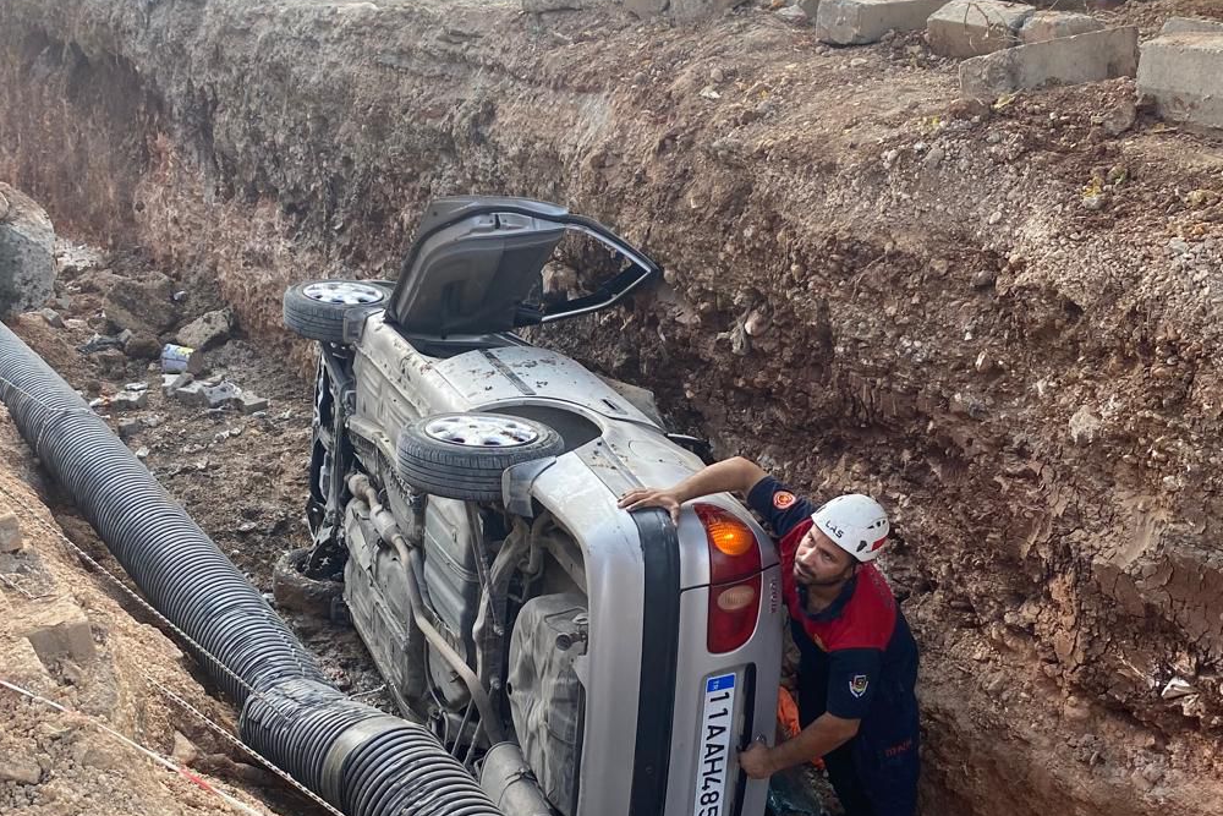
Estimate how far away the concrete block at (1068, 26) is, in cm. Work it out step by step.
Edges: (1017, 37), (1107, 28)
True size: about 36.4 cm
Size in the image = sqrt((1107 - 1017)^2 + (37 - 28)^2) = 90 px
Focal length: about 1350 px
Distance = focal length * true size / size in the image = 1350 * 36.4 / 90 = 546.0 cm
